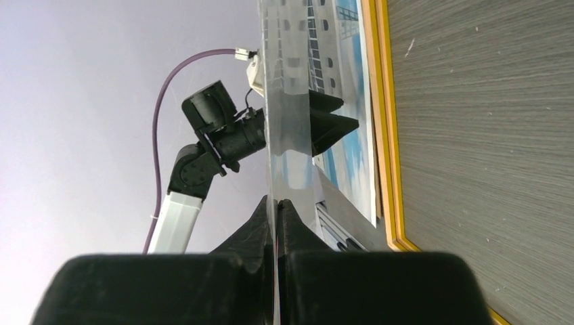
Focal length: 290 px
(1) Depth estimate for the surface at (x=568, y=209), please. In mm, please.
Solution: It's 212 millimeters away.
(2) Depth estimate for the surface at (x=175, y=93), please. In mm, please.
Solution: It's 726 millimeters away.
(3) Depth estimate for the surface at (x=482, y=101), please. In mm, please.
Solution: It's 251 millimeters away.
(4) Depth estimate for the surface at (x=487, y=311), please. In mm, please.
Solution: It's 31 millimeters away.
